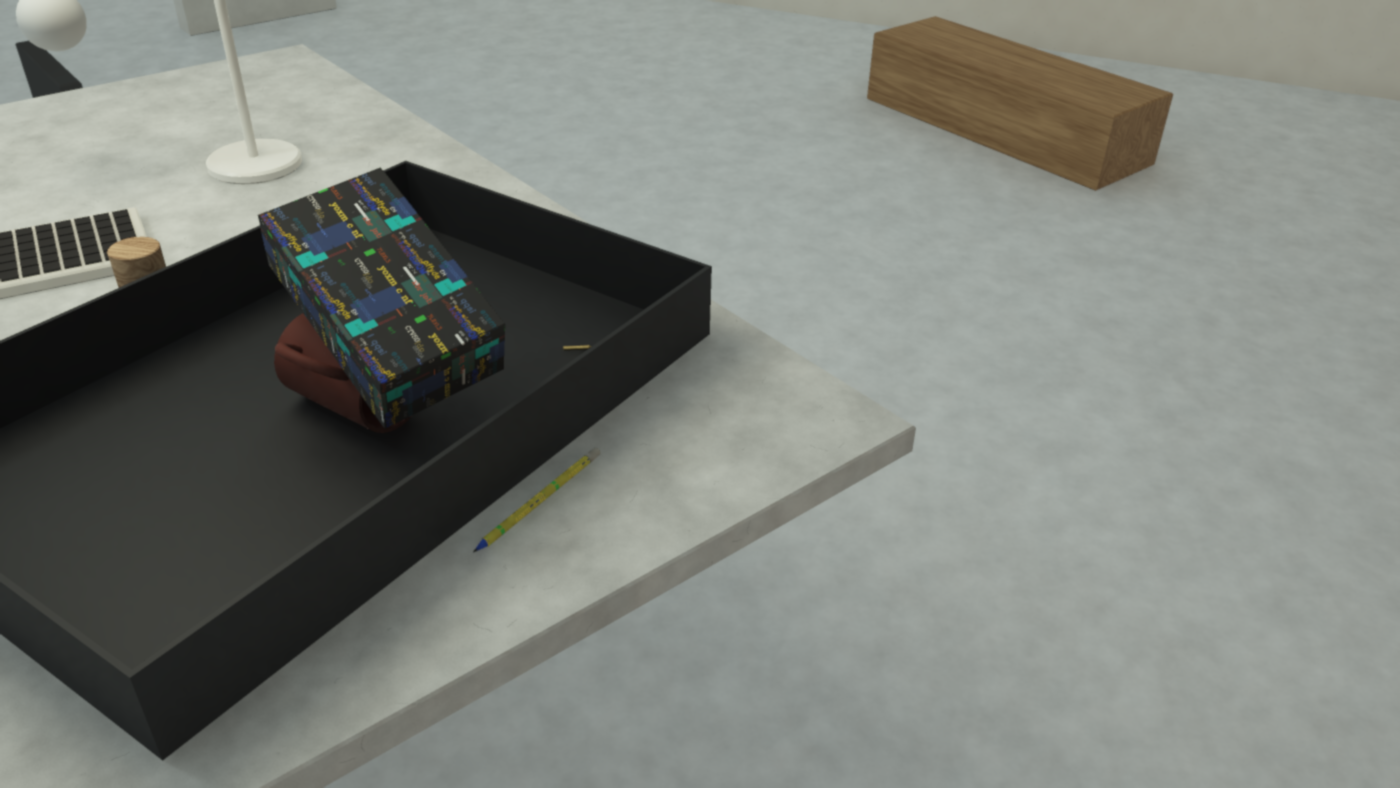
| camera-to-point (x=1122, y=229) distance | 2743 mm |
| farthest of point (x=59, y=466) and point (x=775, y=557) | Point (x=775, y=557) |
| the pen at (x=537, y=499) depth (from camera) | 886 mm |
| deeper of point (x=289, y=302) and the box at (x=383, y=295) | Point (x=289, y=302) |
